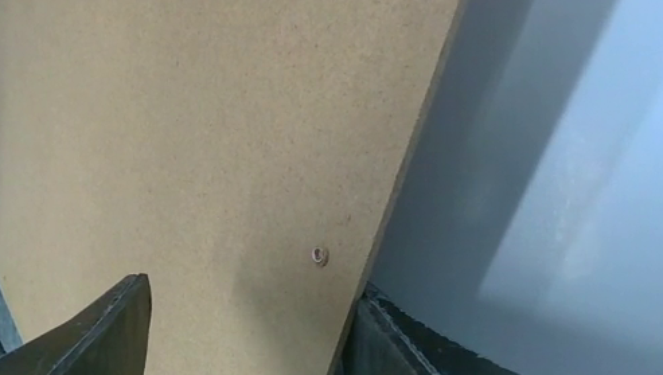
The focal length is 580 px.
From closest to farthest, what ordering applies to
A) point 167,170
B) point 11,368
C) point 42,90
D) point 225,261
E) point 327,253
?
point 11,368 < point 327,253 < point 225,261 < point 167,170 < point 42,90

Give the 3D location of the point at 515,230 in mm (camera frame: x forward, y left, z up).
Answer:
(136, -40, -10)

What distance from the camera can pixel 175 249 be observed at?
19.0 centimetres

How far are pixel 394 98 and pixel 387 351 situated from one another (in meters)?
0.051

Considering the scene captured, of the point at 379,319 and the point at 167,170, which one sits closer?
the point at 379,319

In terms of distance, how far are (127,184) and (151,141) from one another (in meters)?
0.026

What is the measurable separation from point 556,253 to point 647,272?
17 millimetres

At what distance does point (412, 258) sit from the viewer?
15.4 centimetres

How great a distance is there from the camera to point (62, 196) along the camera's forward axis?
28.0 centimetres

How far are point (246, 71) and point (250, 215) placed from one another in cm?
4.0

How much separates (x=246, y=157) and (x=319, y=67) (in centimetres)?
3.5

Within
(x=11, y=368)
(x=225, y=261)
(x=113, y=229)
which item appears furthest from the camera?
(x=113, y=229)

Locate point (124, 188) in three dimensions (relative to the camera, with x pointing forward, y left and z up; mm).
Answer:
(223, 82, 0)

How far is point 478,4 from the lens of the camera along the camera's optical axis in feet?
0.469

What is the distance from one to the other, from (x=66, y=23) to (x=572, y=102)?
240 mm

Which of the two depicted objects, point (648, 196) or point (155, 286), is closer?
point (648, 196)

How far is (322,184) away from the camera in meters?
0.138

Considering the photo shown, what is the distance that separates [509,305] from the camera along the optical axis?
0.137 meters

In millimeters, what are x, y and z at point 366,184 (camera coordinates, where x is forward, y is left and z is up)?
(128, -7, 0)

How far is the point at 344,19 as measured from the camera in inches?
5.27

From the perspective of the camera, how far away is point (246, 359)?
0.159 metres

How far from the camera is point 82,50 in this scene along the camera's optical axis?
258mm
